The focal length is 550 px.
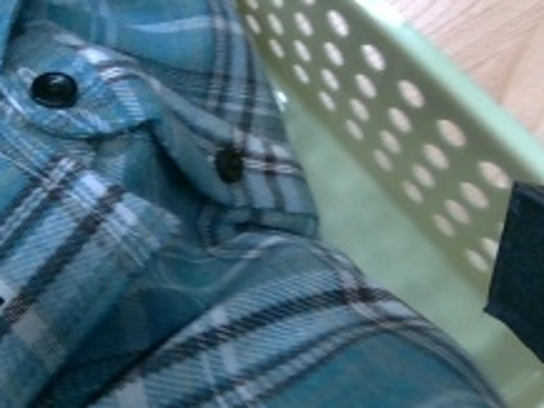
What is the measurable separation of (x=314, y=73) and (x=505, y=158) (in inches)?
3.17

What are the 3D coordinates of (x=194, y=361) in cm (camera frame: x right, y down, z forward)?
(-1.6, 3.2, 11.0)

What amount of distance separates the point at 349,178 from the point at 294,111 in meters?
0.036

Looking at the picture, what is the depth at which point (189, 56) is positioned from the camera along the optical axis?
0.175 metres

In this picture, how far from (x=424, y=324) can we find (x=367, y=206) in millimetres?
92

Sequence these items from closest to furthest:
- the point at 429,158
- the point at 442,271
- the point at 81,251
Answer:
the point at 81,251 < the point at 429,158 < the point at 442,271

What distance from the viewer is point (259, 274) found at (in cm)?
13.1

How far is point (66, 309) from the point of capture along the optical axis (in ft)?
0.332

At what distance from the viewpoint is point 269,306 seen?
0.397 ft

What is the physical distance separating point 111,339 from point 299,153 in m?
0.130

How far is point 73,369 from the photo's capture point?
0.353 ft

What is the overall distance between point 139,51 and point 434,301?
5.35 inches

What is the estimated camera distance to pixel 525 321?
92 mm

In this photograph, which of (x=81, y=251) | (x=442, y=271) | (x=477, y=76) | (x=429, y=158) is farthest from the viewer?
(x=477, y=76)

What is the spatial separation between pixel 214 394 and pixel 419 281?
0.119m

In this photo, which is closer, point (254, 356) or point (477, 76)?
point (254, 356)

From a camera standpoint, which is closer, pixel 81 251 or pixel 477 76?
pixel 81 251

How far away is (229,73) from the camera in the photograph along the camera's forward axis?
0.185m

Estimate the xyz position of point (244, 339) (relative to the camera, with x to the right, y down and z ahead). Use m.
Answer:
(-0.006, 0.029, 0.116)

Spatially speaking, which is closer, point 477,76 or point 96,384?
point 96,384

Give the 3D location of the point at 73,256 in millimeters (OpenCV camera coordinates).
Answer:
(-39, 10, 103)

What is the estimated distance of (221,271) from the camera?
14.2 centimetres

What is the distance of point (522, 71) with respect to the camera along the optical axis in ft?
0.752
